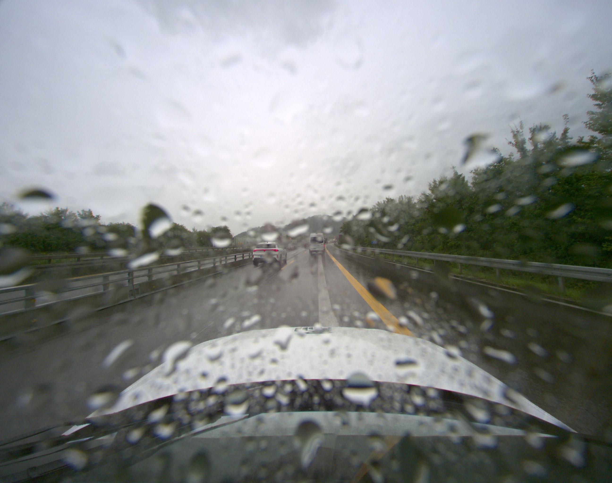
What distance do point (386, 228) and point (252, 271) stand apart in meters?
20.8

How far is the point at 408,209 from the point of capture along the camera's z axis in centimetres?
2641

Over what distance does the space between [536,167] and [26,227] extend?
5243 centimetres

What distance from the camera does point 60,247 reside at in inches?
1313

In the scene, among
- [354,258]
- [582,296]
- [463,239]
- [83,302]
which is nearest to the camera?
[83,302]

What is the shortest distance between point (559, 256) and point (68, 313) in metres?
16.2

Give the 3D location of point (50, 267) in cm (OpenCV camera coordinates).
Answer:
(-1235, 131, 1090)

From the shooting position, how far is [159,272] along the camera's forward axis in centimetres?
776

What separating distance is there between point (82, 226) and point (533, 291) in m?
55.4

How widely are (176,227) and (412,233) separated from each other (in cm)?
6022

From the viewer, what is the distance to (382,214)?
105ft

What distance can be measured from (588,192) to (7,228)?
51.5 meters

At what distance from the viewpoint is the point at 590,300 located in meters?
5.45

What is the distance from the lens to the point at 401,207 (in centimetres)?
2709

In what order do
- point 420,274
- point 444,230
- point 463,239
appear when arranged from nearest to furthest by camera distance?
1. point 420,274
2. point 463,239
3. point 444,230

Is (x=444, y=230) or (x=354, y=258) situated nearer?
(x=444, y=230)

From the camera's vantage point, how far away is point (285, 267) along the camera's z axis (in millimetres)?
14029

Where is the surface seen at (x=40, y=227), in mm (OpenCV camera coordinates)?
(-38272, -1788, 32512)

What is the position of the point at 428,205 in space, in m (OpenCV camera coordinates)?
(10.14, -2.95, 19.60)

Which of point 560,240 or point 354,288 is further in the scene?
point 560,240

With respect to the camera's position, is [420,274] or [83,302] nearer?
[83,302]

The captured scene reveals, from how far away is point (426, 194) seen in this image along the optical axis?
1981 centimetres

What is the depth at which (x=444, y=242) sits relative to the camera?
17.8m
